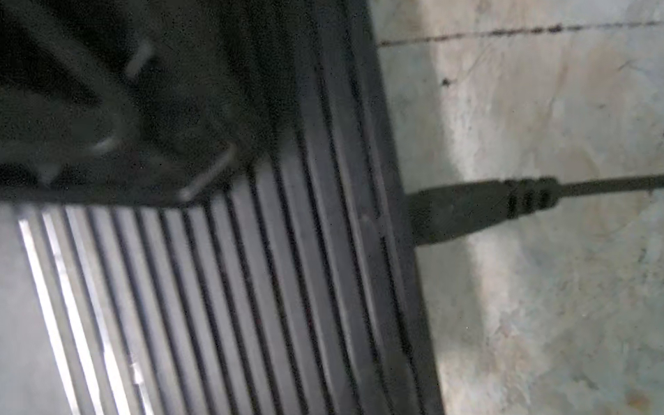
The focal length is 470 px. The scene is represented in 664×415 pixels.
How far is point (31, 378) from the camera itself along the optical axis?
0.225 ft

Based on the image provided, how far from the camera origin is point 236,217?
0.072 metres

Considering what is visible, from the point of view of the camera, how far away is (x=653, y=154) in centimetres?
9.4

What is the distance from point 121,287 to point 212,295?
0.045 ft

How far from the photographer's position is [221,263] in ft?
0.230

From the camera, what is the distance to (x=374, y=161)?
0.073 m

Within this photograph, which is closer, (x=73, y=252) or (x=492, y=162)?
(x=73, y=252)

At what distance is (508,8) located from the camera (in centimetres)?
9.3

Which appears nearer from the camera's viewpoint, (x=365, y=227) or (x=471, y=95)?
(x=365, y=227)

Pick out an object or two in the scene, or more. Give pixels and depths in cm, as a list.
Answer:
- switch [227, 270]: 7.0 cm

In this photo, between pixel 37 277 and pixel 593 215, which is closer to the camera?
pixel 37 277

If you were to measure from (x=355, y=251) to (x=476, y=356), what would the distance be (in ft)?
0.126

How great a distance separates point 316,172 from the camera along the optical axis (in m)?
0.072

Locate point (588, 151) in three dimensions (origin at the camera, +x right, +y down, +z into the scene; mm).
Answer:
(50, -10, 93)

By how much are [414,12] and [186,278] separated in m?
0.061

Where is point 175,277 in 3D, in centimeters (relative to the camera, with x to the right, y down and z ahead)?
(-2.3, 1.0, 6.9)

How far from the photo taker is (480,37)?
92mm
